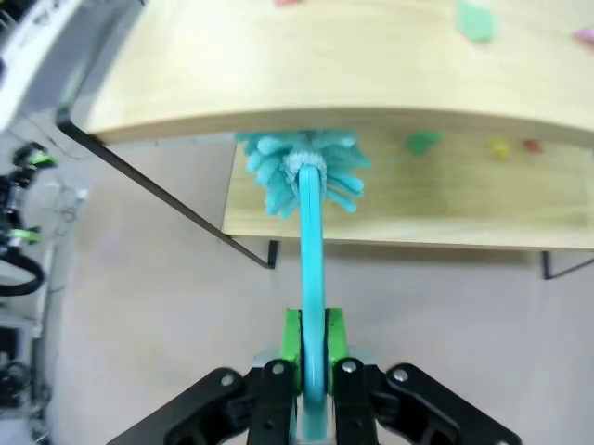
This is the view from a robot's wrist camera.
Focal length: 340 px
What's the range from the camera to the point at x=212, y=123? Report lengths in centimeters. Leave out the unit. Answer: 12.8
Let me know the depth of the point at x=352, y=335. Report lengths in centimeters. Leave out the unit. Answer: 41.3
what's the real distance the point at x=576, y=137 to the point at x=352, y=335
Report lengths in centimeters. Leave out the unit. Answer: 36.3
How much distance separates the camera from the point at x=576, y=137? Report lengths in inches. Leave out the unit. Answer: 3.8
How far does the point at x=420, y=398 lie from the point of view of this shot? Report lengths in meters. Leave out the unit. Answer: 0.088
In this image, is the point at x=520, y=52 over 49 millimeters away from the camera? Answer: Yes
